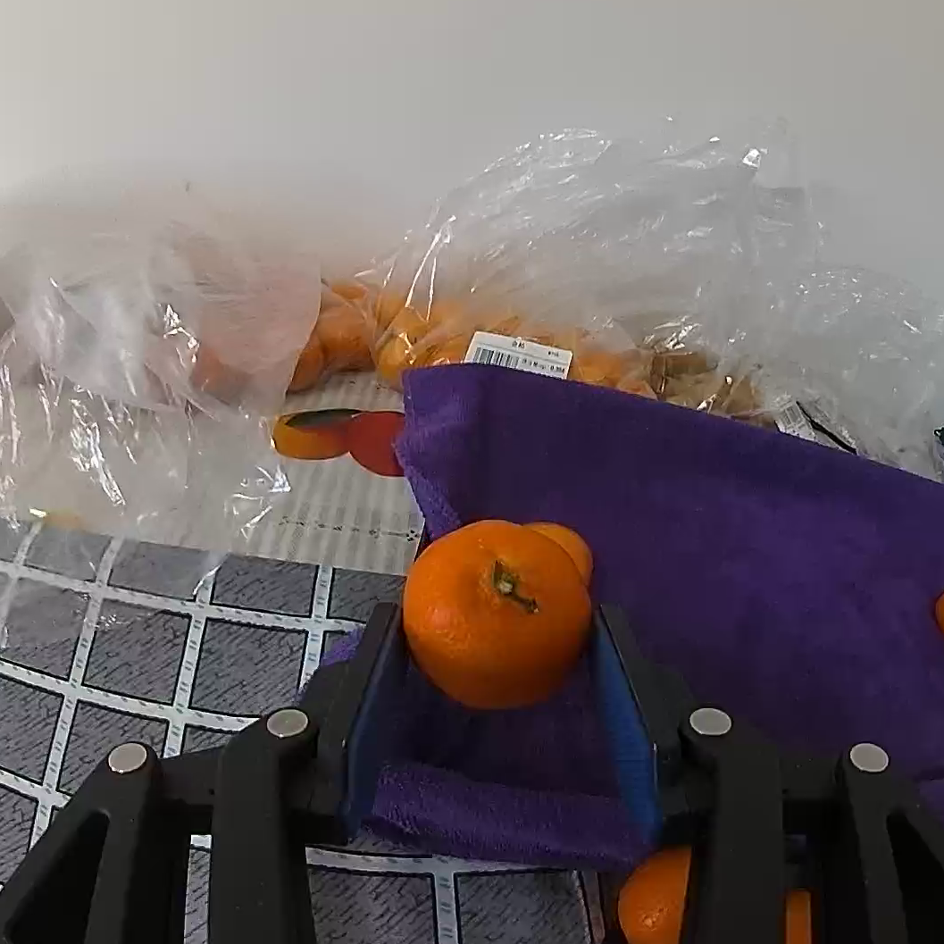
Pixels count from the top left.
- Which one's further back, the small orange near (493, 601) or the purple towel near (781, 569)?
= purple towel
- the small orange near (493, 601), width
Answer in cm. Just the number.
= 3.8
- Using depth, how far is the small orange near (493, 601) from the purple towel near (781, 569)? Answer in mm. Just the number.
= 190
